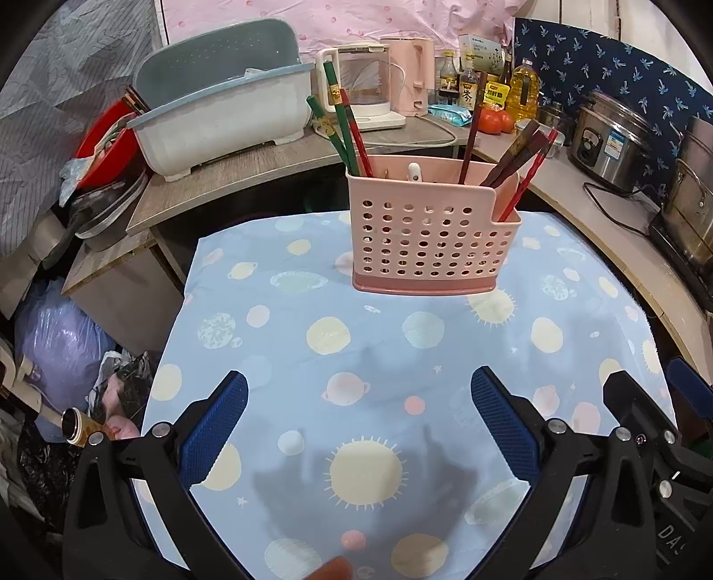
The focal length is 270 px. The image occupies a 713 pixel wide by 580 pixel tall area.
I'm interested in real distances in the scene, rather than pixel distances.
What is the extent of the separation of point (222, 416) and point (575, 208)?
0.621 metres

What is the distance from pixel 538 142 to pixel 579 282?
275 millimetres

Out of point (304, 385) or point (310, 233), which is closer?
point (304, 385)

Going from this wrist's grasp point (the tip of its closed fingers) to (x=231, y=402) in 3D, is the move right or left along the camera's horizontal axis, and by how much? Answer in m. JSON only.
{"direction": "left", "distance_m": 0.048}

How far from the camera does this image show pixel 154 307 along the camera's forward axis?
0.576m

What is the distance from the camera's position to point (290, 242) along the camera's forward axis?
395 mm

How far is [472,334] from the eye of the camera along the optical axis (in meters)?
0.283

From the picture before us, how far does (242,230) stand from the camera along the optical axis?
0.430 meters

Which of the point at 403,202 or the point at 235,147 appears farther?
the point at 235,147

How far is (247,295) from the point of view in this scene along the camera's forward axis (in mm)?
331

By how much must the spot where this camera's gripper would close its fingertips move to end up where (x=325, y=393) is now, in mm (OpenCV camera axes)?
(-30, 63, 117)

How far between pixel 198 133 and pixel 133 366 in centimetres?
59.7

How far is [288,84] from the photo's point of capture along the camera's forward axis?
413 mm

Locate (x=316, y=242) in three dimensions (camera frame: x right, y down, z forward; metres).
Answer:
(-0.059, -0.070, 0.393)

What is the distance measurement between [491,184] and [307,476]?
30.5 centimetres

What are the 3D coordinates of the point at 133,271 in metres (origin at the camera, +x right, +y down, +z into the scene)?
(-0.523, -0.043, 0.484)

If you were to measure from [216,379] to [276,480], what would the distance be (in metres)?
0.125

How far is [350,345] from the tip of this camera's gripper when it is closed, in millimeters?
153

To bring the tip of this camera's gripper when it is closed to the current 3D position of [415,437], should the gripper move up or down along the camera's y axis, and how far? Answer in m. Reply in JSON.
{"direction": "down", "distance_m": 0.096}

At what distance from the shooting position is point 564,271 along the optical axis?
341mm

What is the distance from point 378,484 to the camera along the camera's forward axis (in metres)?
0.189

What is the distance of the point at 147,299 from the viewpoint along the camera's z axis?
552 mm

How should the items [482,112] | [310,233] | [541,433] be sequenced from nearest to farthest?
[541,433], [310,233], [482,112]

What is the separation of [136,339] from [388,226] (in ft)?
2.640

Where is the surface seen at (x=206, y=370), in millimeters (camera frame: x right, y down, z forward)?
(-165, 89, 261)

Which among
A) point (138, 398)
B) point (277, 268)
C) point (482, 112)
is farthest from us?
point (482, 112)
